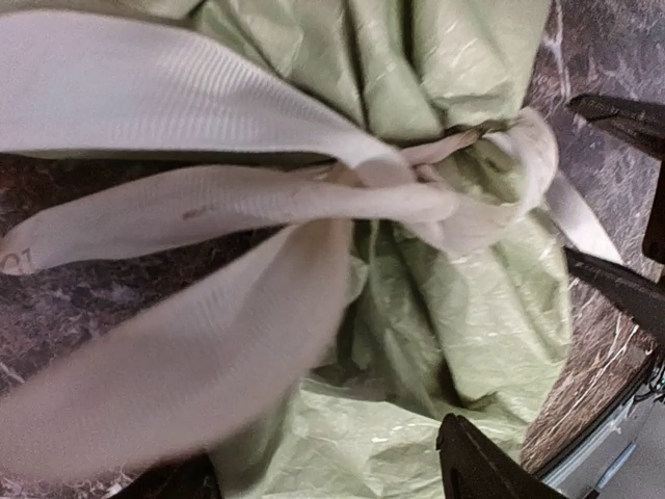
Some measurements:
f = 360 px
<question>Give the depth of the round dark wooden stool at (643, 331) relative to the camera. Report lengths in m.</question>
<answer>I'd need a view that shows the round dark wooden stool, and this one doesn't.</answer>
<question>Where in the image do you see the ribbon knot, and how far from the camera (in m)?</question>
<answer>(437, 193), 0.078 m</answer>
